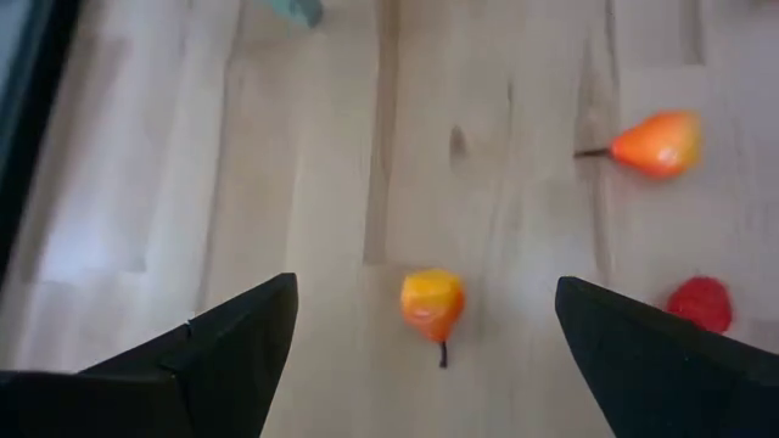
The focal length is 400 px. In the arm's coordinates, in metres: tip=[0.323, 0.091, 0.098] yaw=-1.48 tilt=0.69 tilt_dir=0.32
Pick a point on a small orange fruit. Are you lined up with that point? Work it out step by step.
Small orange fruit: at (431, 302)
Going straight down, the gripper lands at: (446, 313)
Error right in the picture ≈ -0.007 m
Error up in the picture ≈ 0.005 m
Picture right, in the arm's axes = (cos(yaw), sin(yaw)) = (cos(-1.48), sin(-1.48)) = (0.091, -0.996)
Picture up, in the arm's axes = (-sin(yaw), cos(yaw)) = (0.996, 0.091)
Move = error right * picture right + error up * picture up = -0.007 * (0.091, -0.996) + 0.005 * (0.996, 0.091) = (0.004, 0.007) m
Goal = tip + move = (0.323, 0.091) + (0.004, 0.007) = (0.327, 0.098) m
Distance to move = sqrt(0.004^2 + 0.007^2) = 0.008 m
Lined up (within 0.02 m)? 0.008 < 0.02, so yes
